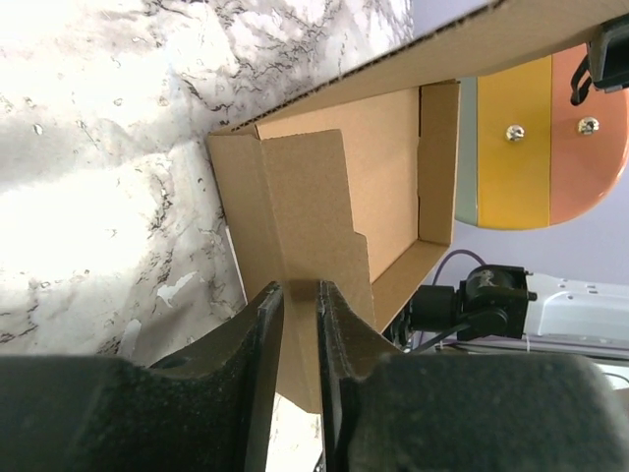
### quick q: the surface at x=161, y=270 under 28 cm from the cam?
Yes

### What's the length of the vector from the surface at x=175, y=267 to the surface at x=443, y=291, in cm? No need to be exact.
About 42 cm

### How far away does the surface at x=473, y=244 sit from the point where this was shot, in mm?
About 769 mm

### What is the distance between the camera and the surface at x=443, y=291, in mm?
About 495 mm

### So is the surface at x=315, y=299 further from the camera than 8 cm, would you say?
Yes

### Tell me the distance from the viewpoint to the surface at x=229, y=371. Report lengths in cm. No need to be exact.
About 7 cm

